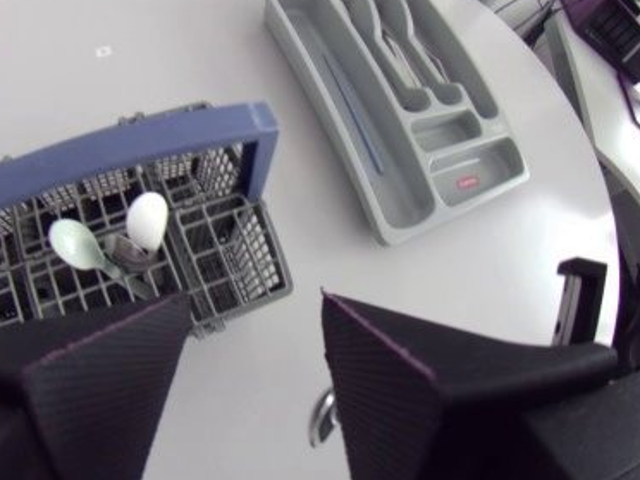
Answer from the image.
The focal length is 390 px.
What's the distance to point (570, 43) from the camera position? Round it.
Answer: 84 cm
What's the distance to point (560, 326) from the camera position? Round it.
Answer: 16 cm
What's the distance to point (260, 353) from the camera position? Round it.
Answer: 34 cm
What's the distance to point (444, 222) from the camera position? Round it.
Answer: 45 cm
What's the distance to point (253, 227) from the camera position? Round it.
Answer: 26 cm
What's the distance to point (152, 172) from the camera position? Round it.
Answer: 23 cm
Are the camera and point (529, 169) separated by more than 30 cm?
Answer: Yes
